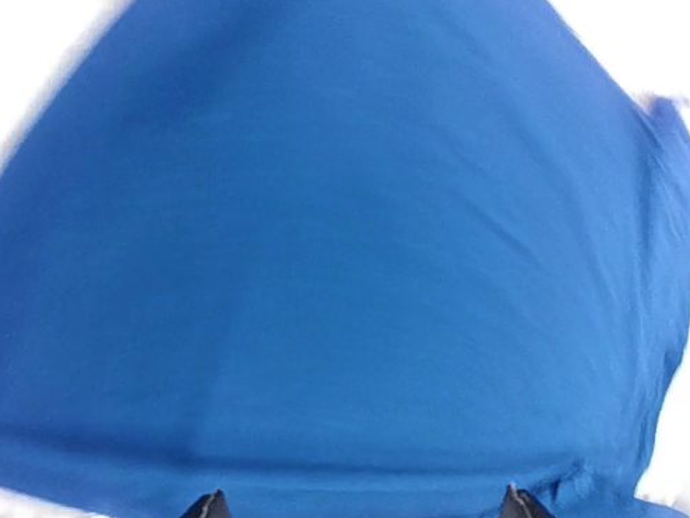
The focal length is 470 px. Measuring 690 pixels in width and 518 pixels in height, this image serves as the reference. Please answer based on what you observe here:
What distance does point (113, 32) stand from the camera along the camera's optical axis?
184mm

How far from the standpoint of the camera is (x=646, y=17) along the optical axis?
0.422 m

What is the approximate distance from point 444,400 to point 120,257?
20.9 cm

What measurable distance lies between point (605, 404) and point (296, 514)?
32.1 centimetres

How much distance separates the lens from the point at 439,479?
0.954 feet

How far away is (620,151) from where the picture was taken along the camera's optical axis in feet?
1.261

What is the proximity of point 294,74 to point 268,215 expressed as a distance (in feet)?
0.242

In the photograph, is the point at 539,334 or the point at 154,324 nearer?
the point at 154,324

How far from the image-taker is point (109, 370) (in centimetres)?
19.1

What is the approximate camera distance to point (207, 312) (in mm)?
213

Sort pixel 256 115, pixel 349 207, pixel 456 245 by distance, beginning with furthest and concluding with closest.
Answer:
pixel 456 245 > pixel 349 207 > pixel 256 115

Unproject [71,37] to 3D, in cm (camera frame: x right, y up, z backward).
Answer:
(-12.5, 10.2, -17.5)

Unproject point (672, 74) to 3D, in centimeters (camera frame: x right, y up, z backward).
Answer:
(40.2, 23.3, -45.6)

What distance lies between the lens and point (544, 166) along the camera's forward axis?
1.064ft

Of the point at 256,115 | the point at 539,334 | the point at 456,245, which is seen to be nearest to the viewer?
the point at 256,115

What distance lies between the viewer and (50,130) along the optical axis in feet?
0.573

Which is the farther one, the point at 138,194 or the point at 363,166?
the point at 363,166

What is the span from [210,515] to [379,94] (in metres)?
0.227

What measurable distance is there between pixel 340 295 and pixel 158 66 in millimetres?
147

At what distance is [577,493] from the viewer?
0.370 metres

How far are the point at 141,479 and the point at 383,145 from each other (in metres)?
0.216

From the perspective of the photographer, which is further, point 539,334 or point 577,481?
point 577,481

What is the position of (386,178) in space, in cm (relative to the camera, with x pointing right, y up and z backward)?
(2.3, 4.5, -25.7)
